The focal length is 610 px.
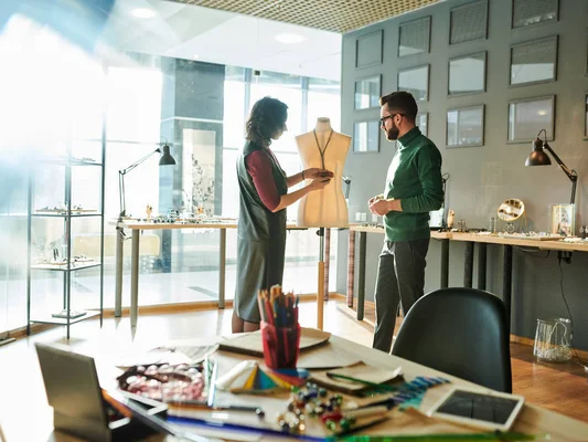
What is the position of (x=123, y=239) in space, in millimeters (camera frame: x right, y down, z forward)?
(-1548, 165, 5506)

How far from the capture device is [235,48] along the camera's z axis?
7.00 m

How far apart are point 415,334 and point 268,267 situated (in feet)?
4.20

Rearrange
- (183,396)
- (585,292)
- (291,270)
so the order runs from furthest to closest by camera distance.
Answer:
1. (291,270)
2. (585,292)
3. (183,396)

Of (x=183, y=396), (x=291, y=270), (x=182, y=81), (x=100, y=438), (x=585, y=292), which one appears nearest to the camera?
(x=100, y=438)

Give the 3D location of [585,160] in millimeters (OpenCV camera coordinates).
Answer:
(2095, -433, 4416)

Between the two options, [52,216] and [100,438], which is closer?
[100,438]

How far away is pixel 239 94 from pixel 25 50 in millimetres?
3554

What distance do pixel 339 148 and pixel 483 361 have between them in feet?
6.98

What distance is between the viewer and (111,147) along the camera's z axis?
20.1 ft

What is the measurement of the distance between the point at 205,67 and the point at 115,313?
10.1 feet

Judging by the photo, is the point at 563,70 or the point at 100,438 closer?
the point at 100,438

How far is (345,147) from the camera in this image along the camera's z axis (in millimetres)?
3648

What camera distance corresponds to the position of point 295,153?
28.4 feet

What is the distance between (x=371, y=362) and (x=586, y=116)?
372cm

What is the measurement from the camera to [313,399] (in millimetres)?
1155

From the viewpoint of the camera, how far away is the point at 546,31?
468 centimetres

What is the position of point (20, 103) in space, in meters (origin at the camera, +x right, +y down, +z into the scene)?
(-1.98, -0.85, 4.39)

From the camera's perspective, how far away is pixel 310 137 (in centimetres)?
358

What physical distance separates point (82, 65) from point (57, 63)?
14.6 inches

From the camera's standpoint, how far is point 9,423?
0.97m

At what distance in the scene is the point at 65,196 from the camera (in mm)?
4803

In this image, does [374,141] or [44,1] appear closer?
[44,1]
